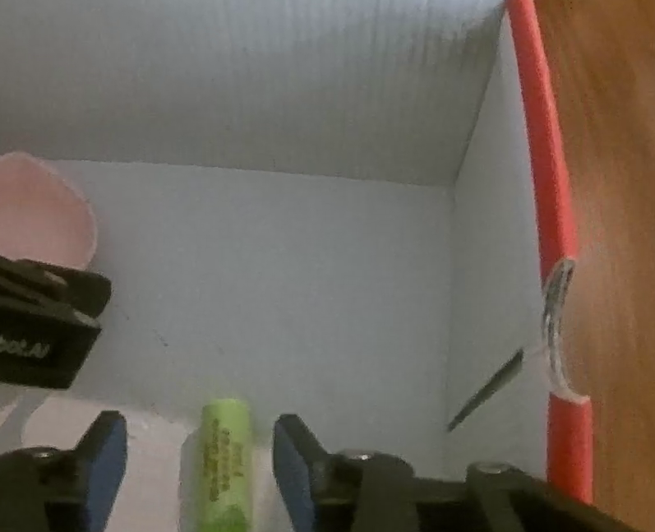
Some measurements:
Camera distance of the spot at pixel (191, 65)?
The z-distance from the camera to the spot at pixel (191, 65) is 20.5 cm.
Which one is farther, camera-wise: the green tube @ (225, 496) or the spot at pixel (280, 111)?
Given the green tube @ (225, 496) and the spot at pixel (280, 111), the farther one from the lens is the spot at pixel (280, 111).
How much distance separates the camera from the spot at pixel (474, 208)?
The distance from the camera to the spot at pixel (474, 208) comes out to 20.8 cm.
